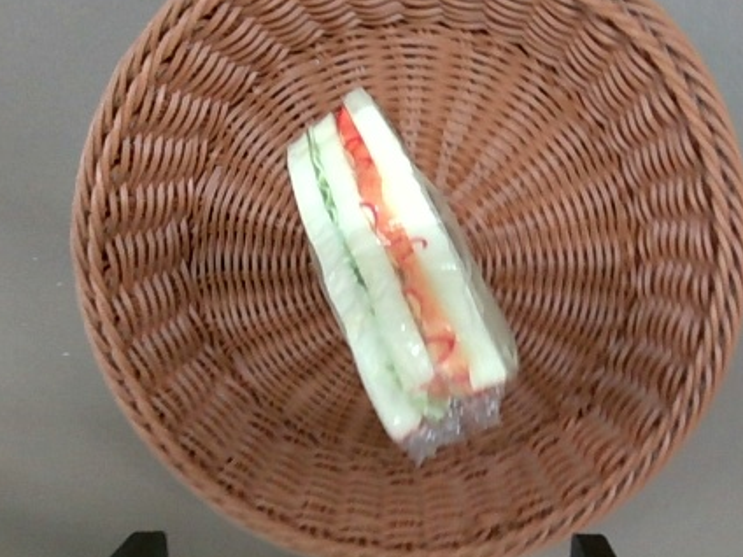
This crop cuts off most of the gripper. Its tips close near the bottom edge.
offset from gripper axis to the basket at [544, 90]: Right by 6.8 centimeters, up by 13.4 centimeters.
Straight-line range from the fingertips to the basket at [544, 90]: 23.0 centimeters.
